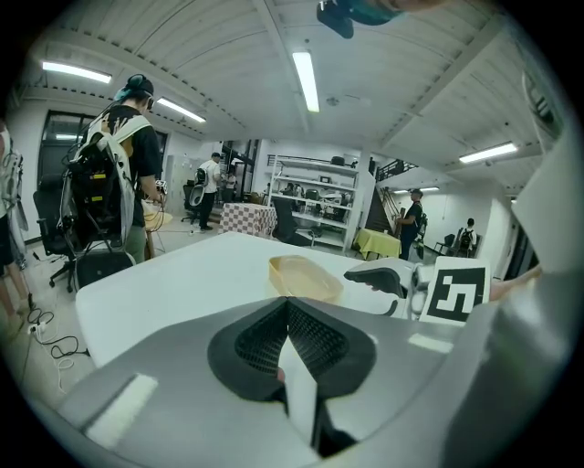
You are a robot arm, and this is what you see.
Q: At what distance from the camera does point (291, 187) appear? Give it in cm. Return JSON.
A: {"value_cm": 334}
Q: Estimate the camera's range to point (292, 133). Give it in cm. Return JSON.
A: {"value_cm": 316}
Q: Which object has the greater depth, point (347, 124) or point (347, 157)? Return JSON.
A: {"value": "point (347, 157)"}
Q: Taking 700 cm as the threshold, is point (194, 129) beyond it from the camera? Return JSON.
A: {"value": false}
